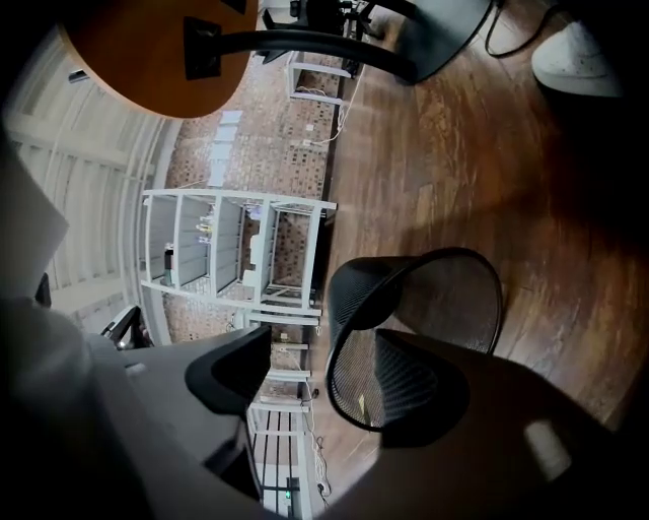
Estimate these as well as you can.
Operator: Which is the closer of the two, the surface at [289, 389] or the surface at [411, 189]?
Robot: surface at [411, 189]
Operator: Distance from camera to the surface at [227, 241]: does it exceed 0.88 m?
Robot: Yep
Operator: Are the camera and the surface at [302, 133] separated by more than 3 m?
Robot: Nope
